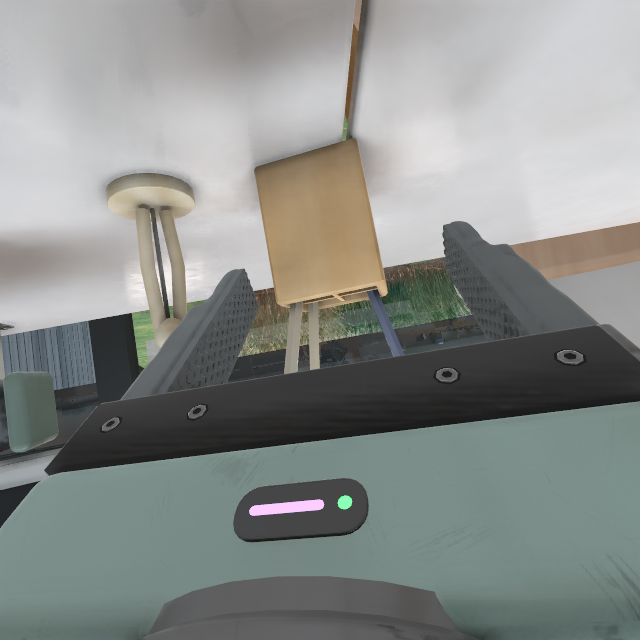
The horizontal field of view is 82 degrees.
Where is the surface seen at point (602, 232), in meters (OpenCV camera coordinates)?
(0.634, -0.196, 0.819)

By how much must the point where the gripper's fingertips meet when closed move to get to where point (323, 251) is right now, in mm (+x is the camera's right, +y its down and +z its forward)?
(-10, -15, 30)

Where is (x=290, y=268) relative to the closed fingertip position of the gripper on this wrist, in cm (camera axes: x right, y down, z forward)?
(-3.0, -0.5, 3.4)

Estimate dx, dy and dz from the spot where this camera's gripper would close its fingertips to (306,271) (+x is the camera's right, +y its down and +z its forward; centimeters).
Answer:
(-2.0, -0.3, 3.2)

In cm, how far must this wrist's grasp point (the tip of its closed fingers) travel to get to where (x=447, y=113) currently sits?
11.2

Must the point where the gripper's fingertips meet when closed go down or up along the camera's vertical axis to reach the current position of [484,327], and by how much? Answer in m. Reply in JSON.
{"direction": "down", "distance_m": 0.028}

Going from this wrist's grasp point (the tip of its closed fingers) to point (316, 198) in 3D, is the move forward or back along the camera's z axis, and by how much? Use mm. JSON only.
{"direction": "forward", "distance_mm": 33}

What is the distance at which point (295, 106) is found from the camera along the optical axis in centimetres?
17.8

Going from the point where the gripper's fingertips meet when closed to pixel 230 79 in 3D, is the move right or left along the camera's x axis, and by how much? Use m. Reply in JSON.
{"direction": "left", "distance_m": 0.050}

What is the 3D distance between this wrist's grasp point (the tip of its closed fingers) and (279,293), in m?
0.051

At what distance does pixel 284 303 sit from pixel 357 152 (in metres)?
0.098

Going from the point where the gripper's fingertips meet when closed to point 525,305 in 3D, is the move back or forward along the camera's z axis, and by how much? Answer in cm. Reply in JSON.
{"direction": "back", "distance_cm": 8.6}

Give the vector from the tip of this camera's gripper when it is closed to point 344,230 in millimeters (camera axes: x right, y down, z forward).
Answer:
(2, -26, 28)

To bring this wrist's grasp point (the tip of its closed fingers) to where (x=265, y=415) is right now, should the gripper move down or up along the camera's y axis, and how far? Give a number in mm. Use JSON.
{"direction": "down", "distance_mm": 44}

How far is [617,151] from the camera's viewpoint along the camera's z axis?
1.000ft

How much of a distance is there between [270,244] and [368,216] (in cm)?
6.1

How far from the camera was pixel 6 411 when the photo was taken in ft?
0.708

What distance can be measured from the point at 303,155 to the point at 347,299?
0.103 m

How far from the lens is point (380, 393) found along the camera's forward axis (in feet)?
0.221

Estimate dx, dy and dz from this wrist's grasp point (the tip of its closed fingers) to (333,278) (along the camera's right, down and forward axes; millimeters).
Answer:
(-4, 1, 28)
